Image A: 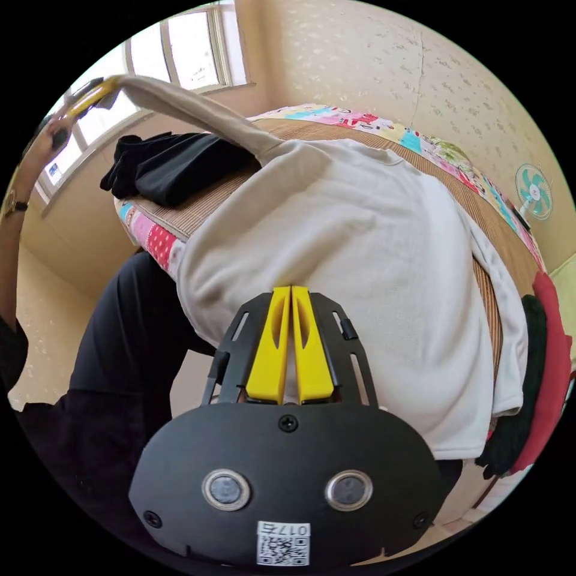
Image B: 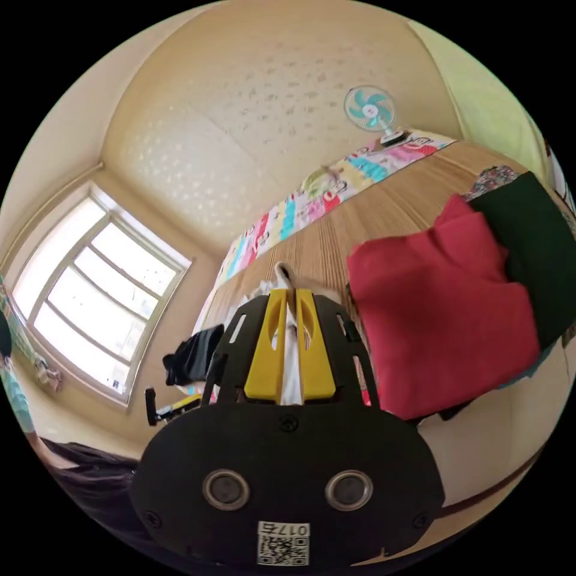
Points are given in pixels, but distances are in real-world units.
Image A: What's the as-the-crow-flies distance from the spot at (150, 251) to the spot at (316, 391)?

Roughly 13.1 inches.

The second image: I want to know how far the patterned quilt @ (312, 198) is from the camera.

That's 40.0 inches.

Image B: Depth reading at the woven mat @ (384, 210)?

19.7 inches, roughly.

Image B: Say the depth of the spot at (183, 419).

I'd estimate 1.6 inches.

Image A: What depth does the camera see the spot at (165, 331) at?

That's 9.8 inches.

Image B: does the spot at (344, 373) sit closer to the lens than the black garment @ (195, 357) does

Yes.

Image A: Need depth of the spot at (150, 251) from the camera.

9.3 inches from the camera.

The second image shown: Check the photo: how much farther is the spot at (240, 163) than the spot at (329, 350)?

It's 43.5 inches farther away.

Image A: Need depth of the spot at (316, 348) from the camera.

Roughly 3.0 inches from the viewpoint.

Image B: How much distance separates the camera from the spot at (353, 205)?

I'd estimate 25.7 inches.

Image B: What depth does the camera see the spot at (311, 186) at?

I'd say 42.9 inches.

